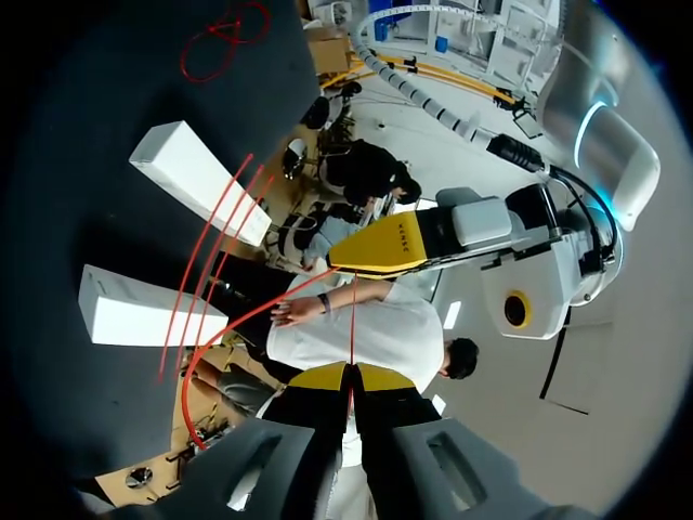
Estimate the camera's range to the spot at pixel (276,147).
49 cm
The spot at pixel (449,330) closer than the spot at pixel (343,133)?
No
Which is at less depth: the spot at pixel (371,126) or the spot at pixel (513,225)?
The spot at pixel (513,225)
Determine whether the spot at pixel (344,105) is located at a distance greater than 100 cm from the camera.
Yes
